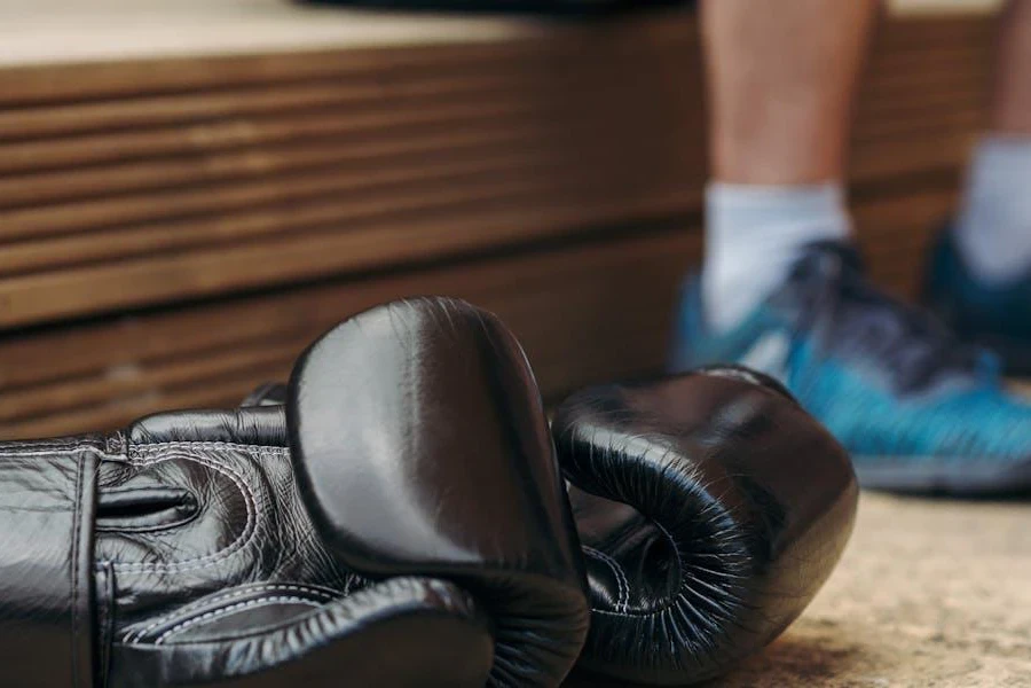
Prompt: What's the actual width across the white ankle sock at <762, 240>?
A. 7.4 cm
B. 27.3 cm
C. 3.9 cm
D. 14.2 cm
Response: A.

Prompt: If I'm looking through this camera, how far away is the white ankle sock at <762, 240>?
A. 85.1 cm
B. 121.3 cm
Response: B.

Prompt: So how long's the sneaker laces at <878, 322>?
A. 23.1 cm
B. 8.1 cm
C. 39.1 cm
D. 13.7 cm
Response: D.

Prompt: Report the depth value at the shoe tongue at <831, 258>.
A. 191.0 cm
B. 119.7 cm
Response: B.

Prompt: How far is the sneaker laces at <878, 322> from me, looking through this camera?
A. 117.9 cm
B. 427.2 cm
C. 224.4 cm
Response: A.

